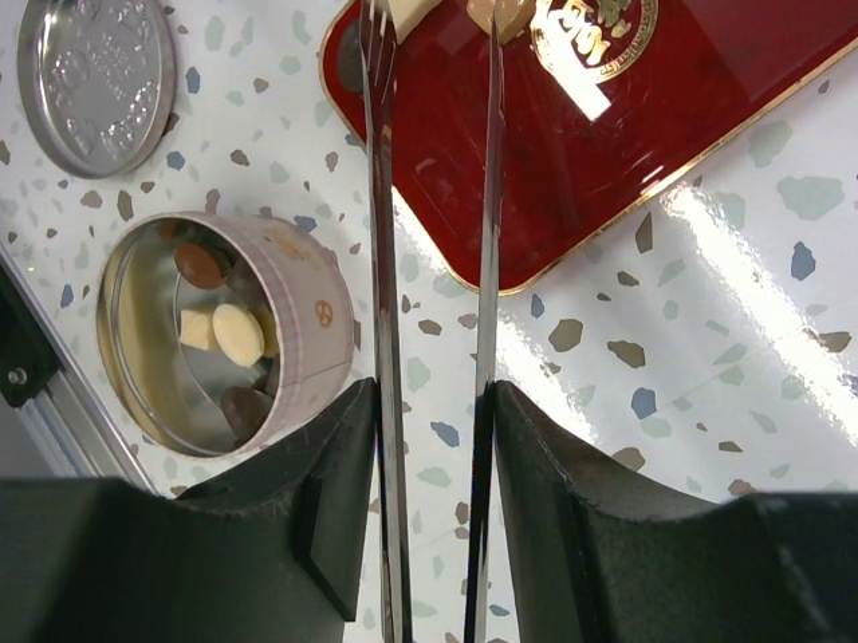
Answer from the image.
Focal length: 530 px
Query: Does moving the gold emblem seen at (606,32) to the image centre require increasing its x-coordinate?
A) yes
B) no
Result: B
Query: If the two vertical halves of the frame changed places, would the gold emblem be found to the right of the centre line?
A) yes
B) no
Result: B
